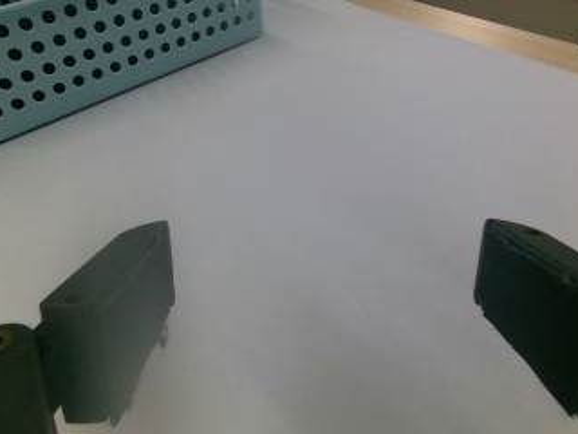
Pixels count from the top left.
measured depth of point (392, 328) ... 17.2 cm
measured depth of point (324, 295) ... 18.6 cm
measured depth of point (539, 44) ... 38.1 cm
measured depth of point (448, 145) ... 25.2 cm
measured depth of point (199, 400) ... 15.8 cm
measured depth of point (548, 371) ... 7.6 cm
